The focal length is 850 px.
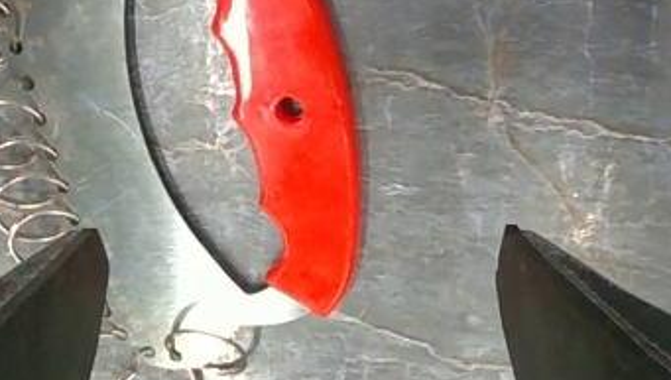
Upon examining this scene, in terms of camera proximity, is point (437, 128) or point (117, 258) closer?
point (437, 128)

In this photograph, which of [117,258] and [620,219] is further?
[117,258]

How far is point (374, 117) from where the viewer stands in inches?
8.07

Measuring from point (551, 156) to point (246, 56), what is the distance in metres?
0.075

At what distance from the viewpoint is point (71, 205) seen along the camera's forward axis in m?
0.235

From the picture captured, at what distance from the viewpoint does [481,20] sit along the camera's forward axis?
0.189 m

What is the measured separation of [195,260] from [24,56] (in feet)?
0.232

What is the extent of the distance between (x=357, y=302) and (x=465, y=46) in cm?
7.6

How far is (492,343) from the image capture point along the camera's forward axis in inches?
8.89

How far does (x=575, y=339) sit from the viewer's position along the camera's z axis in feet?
0.365

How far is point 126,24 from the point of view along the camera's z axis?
0.206 metres

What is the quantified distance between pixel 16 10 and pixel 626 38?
14.7 cm

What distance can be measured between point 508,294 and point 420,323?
0.082 metres

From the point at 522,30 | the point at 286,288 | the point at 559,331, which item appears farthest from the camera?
the point at 286,288

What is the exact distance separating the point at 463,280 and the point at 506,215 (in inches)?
0.86

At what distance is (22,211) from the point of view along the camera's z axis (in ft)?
0.790

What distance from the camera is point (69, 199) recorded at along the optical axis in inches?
9.21

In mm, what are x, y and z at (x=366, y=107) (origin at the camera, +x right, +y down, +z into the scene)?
(8, -20, 204)

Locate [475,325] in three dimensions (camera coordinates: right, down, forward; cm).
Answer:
(3.6, 3.5, 22.5)

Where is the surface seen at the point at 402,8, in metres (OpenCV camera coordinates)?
(0.015, -0.041, 0.192)

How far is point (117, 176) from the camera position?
22.6cm

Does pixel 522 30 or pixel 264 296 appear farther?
pixel 264 296

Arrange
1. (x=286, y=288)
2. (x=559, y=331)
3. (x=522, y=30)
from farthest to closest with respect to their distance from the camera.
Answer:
(x=286, y=288), (x=522, y=30), (x=559, y=331)
